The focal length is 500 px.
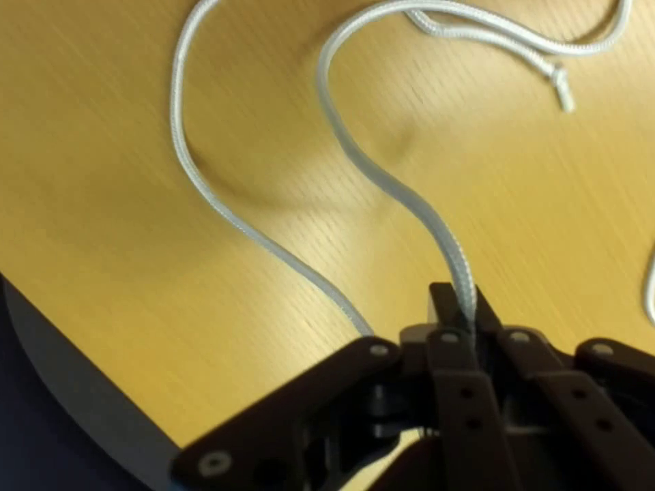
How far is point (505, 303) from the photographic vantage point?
12.96 inches

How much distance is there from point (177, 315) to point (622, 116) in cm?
30.1

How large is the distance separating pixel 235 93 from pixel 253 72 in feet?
0.050

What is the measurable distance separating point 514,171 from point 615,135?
61mm

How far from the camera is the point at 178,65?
0.894 feet

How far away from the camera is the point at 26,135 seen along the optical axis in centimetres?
29.2

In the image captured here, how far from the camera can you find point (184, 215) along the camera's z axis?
0.310 meters

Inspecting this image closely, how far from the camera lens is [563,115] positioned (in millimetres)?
279

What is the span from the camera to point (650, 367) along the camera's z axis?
0.352 feet

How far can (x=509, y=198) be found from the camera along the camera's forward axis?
0.300 meters

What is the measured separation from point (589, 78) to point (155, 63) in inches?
9.34

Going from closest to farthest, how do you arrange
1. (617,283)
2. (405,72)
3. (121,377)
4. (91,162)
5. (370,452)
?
(370,452) → (405,72) → (91,162) → (617,283) → (121,377)

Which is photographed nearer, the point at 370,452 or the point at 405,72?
the point at 370,452

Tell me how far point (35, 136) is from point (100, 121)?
3.8 cm

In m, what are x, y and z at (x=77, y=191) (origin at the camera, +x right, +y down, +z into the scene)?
(-0.145, -0.032, 0.305)

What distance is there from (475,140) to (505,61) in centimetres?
4.6

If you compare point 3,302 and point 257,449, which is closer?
point 257,449

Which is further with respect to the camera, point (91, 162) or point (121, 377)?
point (121, 377)

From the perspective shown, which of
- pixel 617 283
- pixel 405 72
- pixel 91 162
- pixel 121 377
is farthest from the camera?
pixel 121 377

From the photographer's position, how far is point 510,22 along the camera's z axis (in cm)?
25.8

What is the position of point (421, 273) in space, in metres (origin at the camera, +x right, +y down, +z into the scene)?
(0.061, 0.018, 0.321)

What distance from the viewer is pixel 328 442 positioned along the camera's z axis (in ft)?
0.354

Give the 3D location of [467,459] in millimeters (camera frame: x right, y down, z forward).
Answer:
(22, 33, 76)
